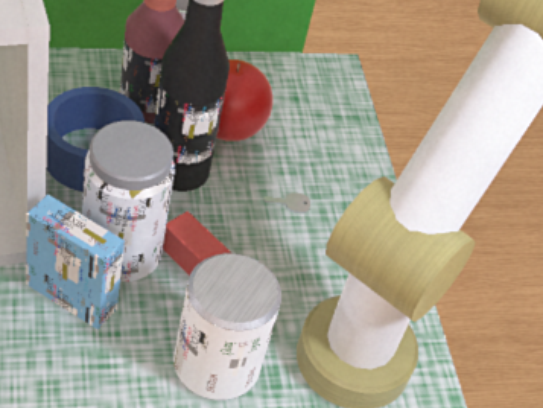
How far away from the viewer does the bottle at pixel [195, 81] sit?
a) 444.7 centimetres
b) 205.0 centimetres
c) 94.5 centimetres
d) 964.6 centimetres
c) 94.5 centimetres

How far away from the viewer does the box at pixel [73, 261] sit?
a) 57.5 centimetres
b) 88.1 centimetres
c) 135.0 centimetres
b) 88.1 centimetres

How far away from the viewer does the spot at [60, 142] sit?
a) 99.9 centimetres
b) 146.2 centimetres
a) 99.9 centimetres

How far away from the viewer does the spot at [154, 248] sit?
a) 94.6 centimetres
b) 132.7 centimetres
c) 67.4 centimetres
a) 94.6 centimetres

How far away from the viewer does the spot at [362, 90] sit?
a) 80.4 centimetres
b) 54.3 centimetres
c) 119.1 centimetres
c) 119.1 centimetres

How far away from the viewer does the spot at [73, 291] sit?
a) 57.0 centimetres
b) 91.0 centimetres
b) 91.0 centimetres

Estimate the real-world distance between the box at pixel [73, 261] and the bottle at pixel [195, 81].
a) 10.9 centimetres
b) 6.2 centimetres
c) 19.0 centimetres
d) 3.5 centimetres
c) 19.0 centimetres

